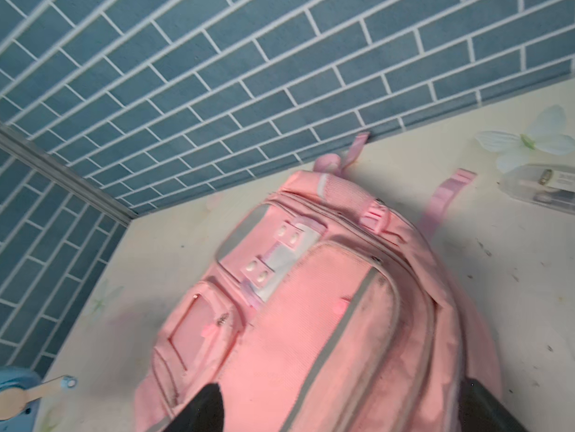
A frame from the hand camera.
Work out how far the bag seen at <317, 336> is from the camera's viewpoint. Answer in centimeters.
Approx. 29.1 centimeters
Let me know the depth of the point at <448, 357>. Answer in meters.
Approx. 0.225 meters
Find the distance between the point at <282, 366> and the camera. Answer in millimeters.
Approx. 297 millimeters
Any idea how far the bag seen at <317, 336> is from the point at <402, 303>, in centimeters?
Approx. 8.5 centimeters
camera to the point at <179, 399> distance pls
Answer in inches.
Approx. 14.6 inches
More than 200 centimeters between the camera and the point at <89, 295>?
No
